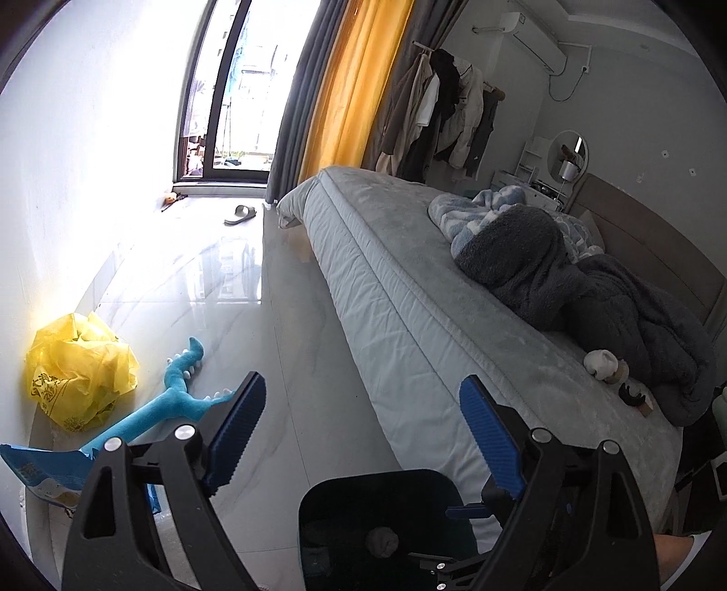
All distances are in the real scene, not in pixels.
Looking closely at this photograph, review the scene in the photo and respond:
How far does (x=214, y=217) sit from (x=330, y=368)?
116.4cm

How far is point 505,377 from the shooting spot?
11.93 inches

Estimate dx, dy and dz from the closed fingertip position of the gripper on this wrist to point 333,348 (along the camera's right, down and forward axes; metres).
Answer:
(-0.087, 0.114, 0.738)

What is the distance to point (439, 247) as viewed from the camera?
563 millimetres

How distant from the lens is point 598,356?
0.334 meters

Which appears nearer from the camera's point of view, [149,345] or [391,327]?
[391,327]

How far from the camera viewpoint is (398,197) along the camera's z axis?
80.7 cm

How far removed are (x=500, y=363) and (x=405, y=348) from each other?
156 mm

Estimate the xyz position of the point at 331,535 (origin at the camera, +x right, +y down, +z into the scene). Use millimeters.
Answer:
(-58, 455, 401)

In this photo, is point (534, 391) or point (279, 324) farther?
point (279, 324)

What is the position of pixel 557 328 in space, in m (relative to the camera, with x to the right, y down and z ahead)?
(0.378, 0.051, 0.442)

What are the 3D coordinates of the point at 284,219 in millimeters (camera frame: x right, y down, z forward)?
(-370, -393, 1272)

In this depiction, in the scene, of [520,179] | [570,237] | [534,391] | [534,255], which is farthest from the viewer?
[520,179]

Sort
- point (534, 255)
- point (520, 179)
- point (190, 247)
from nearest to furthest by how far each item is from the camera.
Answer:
point (534, 255) < point (190, 247) < point (520, 179)

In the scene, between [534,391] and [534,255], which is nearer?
[534,391]

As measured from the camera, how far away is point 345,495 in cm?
28.9

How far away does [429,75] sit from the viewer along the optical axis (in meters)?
1.280

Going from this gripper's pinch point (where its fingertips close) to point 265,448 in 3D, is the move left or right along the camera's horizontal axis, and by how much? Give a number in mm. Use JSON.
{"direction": "left", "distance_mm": 221}

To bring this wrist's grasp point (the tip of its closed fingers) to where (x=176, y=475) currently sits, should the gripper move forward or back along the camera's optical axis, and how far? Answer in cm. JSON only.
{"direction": "back", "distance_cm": 8.0}

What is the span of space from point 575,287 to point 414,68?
1.676 metres

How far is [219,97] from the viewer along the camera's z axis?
4.506ft

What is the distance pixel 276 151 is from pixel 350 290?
1.362 meters

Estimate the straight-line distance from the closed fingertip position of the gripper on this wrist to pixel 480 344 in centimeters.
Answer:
26.8

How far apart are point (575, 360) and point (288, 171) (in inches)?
69.08

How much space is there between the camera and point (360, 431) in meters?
0.656

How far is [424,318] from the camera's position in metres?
0.424

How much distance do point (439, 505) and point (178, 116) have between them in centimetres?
227.0
